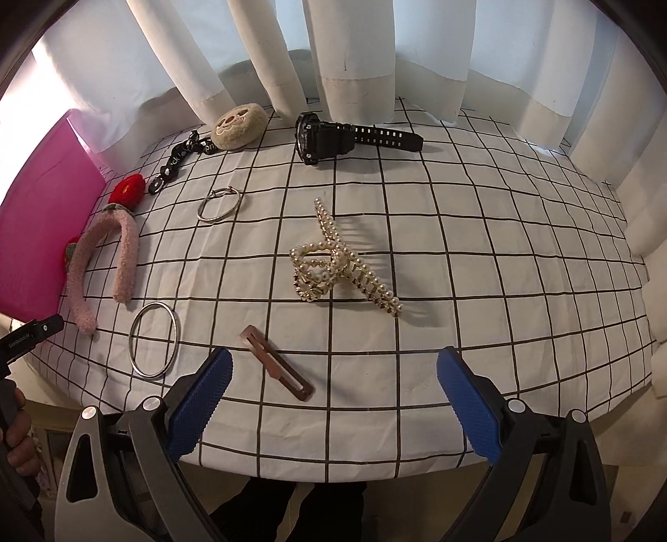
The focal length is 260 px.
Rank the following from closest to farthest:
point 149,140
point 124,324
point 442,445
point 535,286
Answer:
point 442,445 → point 535,286 → point 124,324 → point 149,140

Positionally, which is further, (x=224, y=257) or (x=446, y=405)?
(x=224, y=257)

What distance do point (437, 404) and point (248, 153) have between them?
32.5 centimetres

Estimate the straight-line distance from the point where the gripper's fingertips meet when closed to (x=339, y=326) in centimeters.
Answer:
5.4

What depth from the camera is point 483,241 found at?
0.20m

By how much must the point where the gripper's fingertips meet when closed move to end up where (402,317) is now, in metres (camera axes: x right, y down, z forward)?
(0.048, -0.012, 0.052)

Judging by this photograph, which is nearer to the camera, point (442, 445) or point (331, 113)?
point (442, 445)

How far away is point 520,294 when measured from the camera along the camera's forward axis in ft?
0.58

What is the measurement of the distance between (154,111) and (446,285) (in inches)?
20.66

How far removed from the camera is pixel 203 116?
0.27 meters

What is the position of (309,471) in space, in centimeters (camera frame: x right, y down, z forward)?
(-1.8, 12.7, 14.0)

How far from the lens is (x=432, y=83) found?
0.769 feet

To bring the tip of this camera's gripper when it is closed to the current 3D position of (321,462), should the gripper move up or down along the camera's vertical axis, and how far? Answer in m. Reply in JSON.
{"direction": "down", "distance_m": 0.083}

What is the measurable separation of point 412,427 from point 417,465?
0.095 ft

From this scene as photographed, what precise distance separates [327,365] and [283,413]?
0.154 ft

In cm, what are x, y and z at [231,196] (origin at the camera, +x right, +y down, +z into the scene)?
(-11.0, -9.2, 24.5)

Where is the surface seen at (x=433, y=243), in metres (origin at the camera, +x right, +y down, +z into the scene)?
(0.083, -0.035, 0.203)

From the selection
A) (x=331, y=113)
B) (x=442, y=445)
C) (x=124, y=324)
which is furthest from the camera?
(x=331, y=113)

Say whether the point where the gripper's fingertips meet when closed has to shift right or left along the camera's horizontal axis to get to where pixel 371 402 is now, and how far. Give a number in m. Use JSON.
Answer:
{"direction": "right", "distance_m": 0.023}

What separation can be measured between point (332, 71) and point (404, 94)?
14.9 centimetres

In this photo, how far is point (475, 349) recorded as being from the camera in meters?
0.17

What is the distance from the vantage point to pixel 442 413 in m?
0.15

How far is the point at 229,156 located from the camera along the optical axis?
278 millimetres

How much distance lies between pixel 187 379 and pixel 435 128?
35.9 centimetres

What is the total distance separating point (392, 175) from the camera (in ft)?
0.78

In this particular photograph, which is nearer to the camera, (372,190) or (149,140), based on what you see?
(372,190)

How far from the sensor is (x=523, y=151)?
250 mm
